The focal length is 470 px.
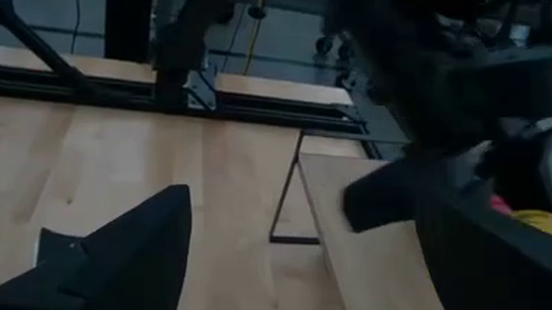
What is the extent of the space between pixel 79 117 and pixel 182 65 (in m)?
0.194

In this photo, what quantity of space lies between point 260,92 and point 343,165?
0.433 metres

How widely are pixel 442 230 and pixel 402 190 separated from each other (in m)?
0.148

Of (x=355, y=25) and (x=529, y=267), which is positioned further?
(x=355, y=25)

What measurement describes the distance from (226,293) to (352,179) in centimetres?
19.7

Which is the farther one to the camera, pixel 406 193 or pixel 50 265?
pixel 406 193

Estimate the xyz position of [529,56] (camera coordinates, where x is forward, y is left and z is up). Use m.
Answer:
(0.242, -0.131, 0.051)

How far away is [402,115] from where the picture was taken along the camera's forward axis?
0.970 ft

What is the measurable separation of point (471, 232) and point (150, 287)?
2.25 inches

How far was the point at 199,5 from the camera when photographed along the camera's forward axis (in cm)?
62.7

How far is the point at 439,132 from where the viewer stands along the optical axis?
0.280m

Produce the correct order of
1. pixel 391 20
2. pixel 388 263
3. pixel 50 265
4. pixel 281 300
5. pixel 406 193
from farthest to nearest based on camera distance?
pixel 281 300 → pixel 388 263 → pixel 391 20 → pixel 406 193 → pixel 50 265

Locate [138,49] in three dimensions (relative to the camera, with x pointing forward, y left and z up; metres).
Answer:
(1.198, 0.363, 0.278)

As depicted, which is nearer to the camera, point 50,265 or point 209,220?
point 50,265

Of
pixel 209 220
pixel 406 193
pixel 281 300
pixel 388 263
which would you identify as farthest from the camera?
pixel 209 220

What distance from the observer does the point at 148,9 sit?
1.160 metres

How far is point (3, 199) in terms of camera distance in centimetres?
58.8

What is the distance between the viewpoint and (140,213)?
0.089 metres

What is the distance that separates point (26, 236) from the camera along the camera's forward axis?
0.551 meters

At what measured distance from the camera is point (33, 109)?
754 mm

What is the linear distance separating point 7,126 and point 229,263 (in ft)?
1.362

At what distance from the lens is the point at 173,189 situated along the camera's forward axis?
4.09 inches

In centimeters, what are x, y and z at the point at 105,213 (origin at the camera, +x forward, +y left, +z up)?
(60.8, 22.4, -7.6)
